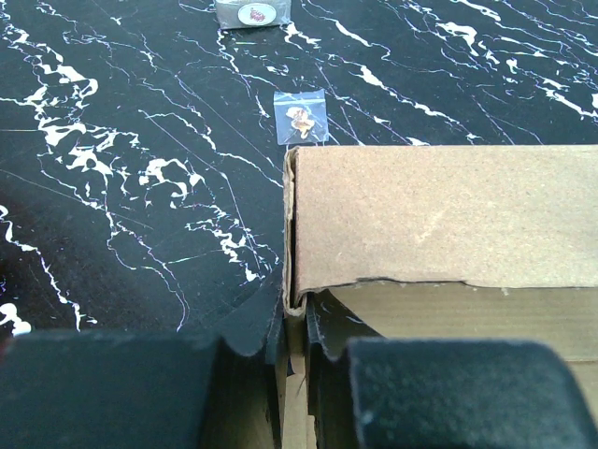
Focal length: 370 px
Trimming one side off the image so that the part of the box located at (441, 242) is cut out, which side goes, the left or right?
Right
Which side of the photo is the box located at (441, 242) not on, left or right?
Left
